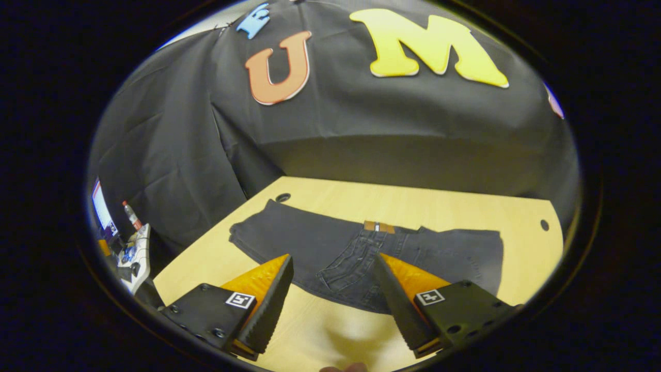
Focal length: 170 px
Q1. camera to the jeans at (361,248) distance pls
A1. The jeans at (361,248) has a depth from the camera of 28.9 cm.

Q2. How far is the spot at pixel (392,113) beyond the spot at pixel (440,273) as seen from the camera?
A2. Relative to the spot at pixel (440,273), the spot at pixel (392,113) is further back by 15.9 cm.

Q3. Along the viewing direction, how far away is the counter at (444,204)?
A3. The range from the camera to the counter at (444,204) is 35.8 cm.

